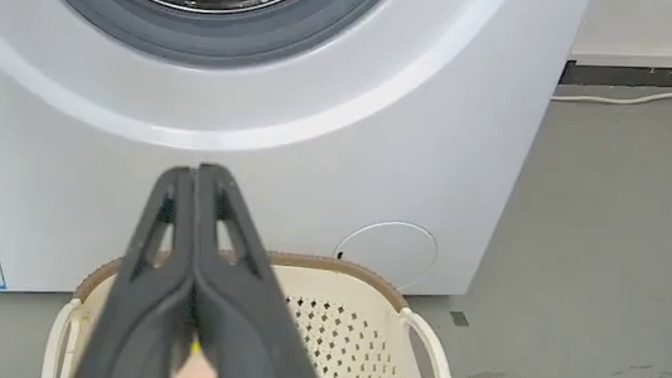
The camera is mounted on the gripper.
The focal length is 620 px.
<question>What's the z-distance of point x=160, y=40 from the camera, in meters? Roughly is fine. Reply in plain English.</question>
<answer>In this image, the depth of point x=160, y=40 is roughly 0.50m.</answer>
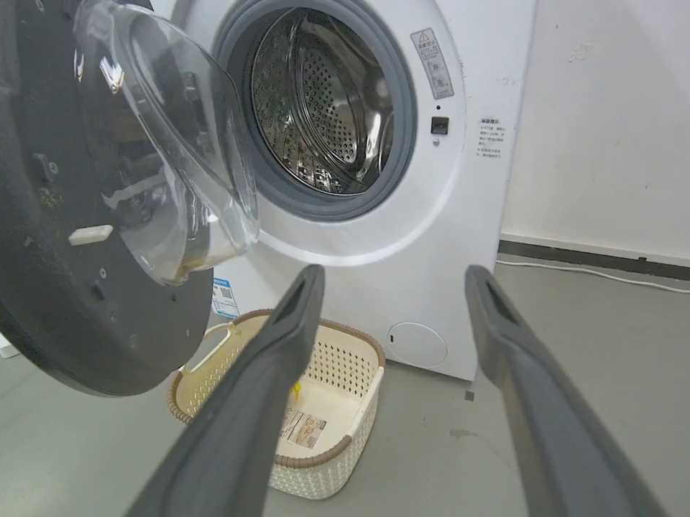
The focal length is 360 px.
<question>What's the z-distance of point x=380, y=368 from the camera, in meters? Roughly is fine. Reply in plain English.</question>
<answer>In this image, the depth of point x=380, y=368 is roughly 0.53m.</answer>
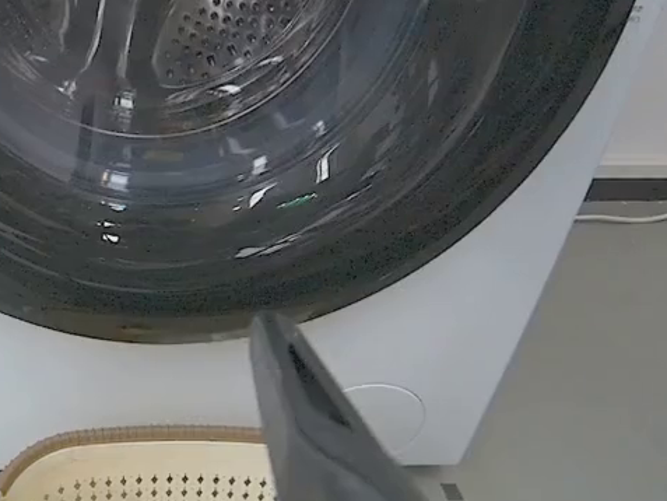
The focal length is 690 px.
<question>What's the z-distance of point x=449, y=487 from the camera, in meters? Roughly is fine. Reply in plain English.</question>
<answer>In this image, the depth of point x=449, y=487 is roughly 0.72m.</answer>
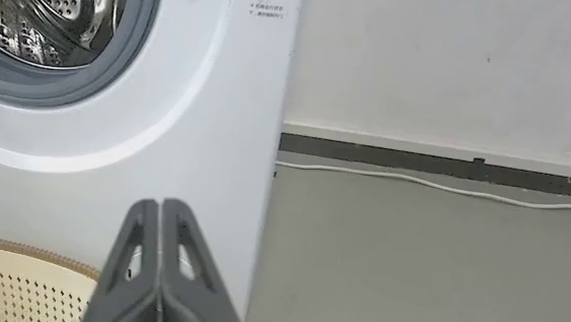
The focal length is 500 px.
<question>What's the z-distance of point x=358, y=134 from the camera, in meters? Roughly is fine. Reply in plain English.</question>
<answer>In this image, the depth of point x=358, y=134 is roughly 1.11m.</answer>
